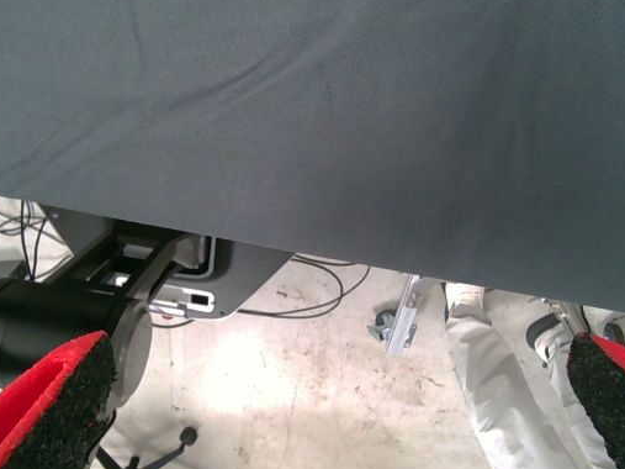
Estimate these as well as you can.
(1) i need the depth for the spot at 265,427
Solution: 69.8 in
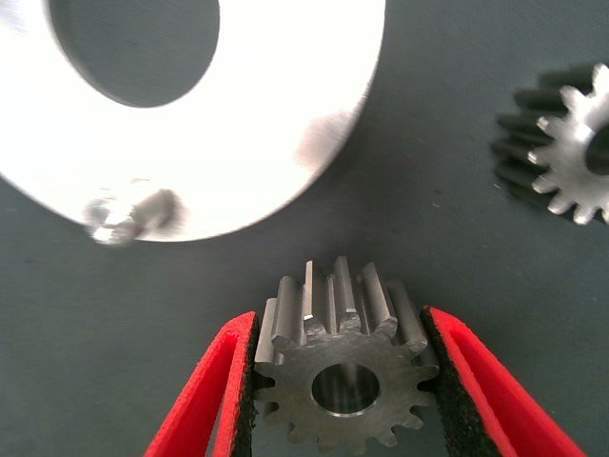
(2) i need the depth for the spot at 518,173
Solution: 4.4 in
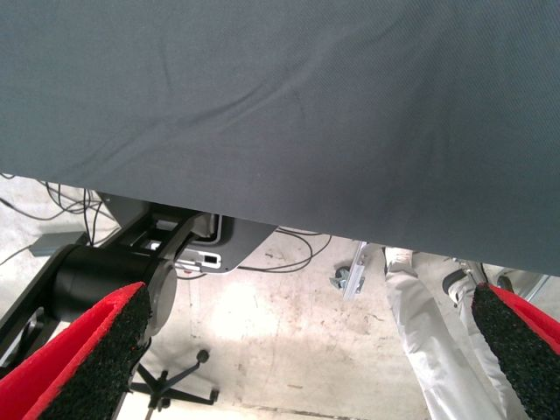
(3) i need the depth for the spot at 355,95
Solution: 7.5 in
